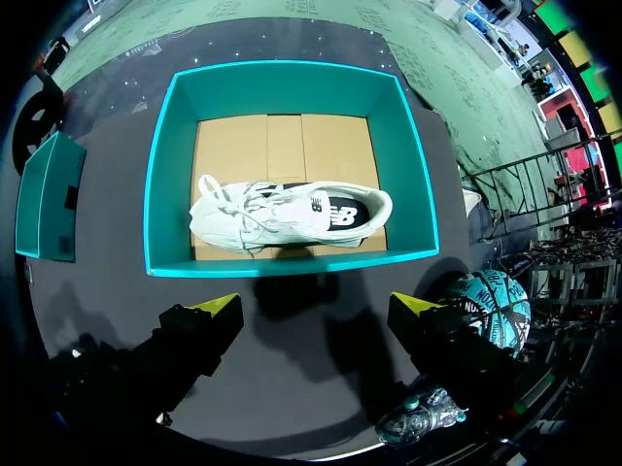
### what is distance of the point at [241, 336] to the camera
30.7 cm

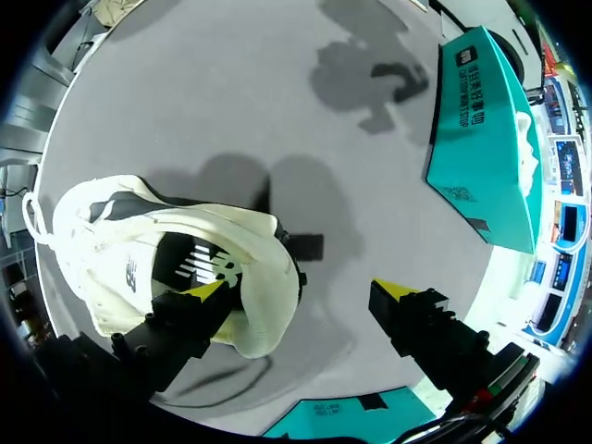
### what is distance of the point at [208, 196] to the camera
17.5 cm

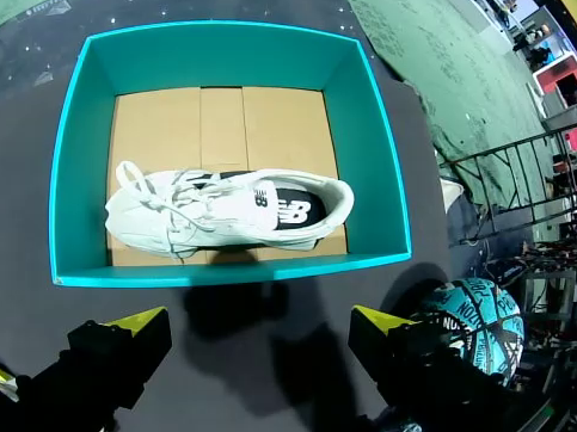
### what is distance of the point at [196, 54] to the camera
27.8 cm

